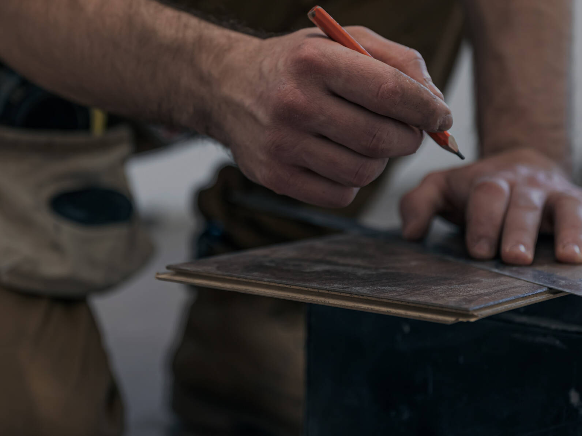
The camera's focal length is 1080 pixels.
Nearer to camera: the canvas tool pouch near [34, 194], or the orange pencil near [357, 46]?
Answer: The orange pencil
